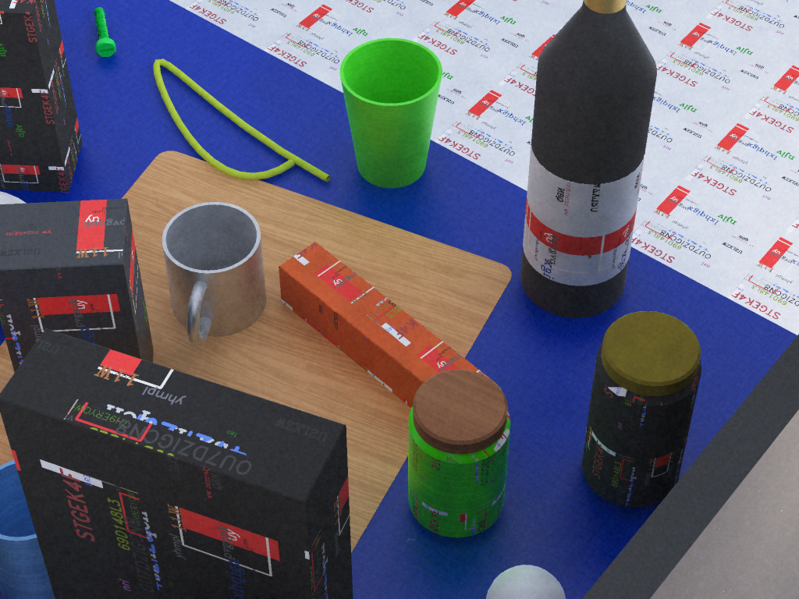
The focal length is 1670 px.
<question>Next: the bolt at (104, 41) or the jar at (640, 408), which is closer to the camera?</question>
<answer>The jar</answer>
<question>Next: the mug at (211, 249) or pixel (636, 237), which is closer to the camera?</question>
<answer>The mug at (211, 249)</answer>
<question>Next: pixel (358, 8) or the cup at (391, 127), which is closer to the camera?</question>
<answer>The cup at (391, 127)</answer>
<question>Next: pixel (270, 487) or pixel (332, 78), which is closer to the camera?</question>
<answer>Pixel (270, 487)</answer>
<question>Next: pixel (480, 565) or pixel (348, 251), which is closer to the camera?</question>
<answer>Pixel (480, 565)</answer>
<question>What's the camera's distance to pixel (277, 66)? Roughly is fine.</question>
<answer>1.6 meters</answer>
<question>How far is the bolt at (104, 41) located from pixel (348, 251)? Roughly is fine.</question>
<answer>0.3 meters</answer>
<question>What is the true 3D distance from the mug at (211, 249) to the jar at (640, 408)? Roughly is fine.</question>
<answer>0.4 meters</answer>
